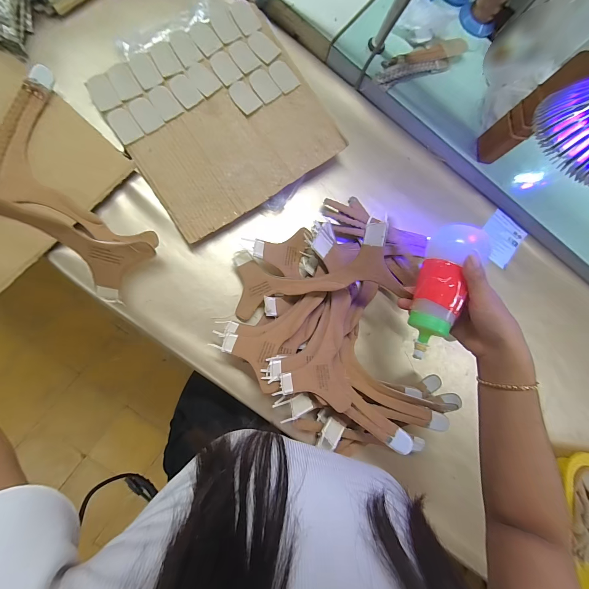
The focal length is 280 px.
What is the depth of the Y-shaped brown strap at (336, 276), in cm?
38.8
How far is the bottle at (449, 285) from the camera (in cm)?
32.8
